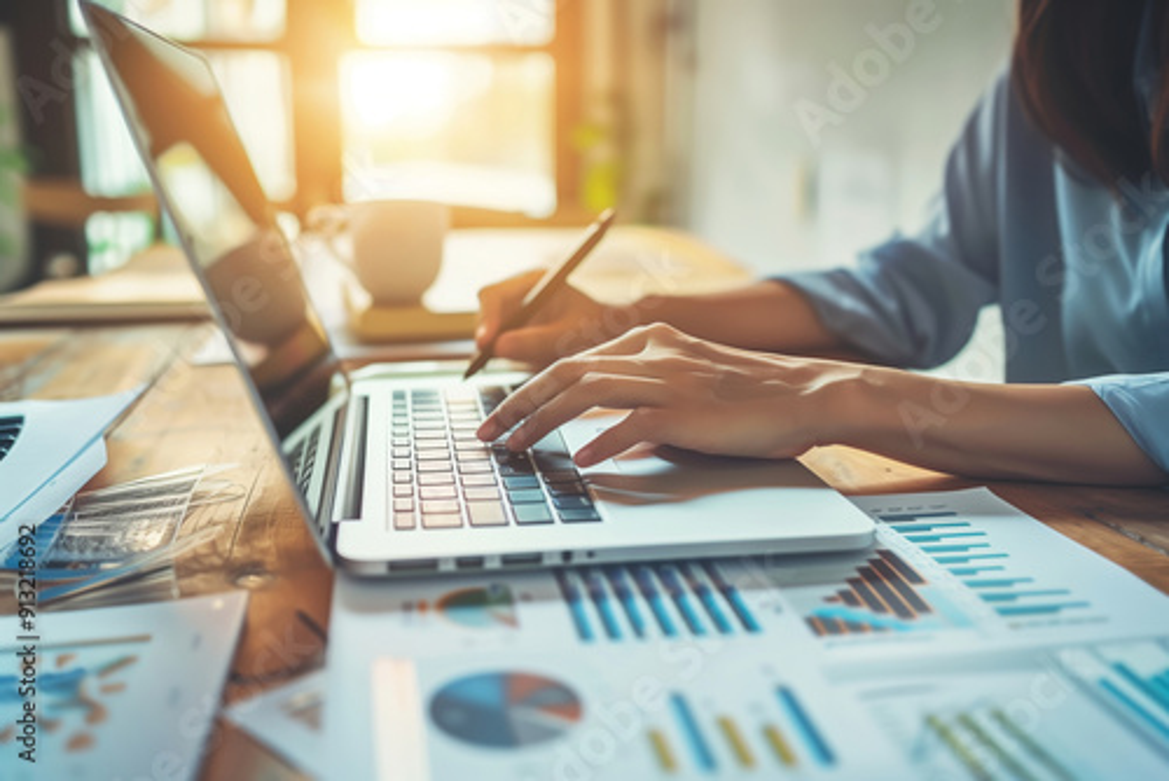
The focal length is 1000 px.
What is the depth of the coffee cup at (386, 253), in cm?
107.6
